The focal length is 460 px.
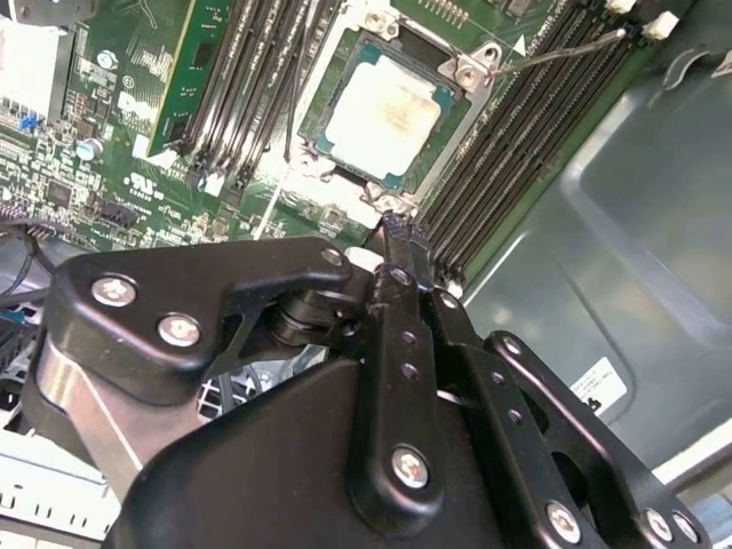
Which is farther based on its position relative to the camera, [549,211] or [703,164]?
[549,211]

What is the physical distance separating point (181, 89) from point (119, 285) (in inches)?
5.52

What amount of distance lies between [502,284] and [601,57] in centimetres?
11.2

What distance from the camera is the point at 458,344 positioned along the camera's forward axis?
0.103m

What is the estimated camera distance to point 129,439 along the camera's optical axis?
6.1cm

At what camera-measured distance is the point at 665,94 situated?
0.188 m

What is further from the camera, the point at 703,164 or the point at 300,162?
the point at 300,162

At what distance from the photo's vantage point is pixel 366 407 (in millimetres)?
72

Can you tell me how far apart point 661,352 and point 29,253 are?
0.300 metres

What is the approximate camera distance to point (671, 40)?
0.627 feet

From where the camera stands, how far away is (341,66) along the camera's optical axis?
200 millimetres

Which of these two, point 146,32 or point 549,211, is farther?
point 549,211

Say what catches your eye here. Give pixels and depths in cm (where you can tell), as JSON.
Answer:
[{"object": "silvery cpu cover", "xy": [468, 78], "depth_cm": 19.9}, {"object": "thin wire locking lever", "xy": [557, 54]}]

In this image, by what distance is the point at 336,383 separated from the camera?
0.260ft

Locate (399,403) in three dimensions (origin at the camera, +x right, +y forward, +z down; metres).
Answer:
(0.006, 0.073, 0.021)

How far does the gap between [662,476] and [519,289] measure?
113 mm

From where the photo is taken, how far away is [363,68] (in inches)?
7.64

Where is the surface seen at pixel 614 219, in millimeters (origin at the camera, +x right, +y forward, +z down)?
(102, 183, -22)
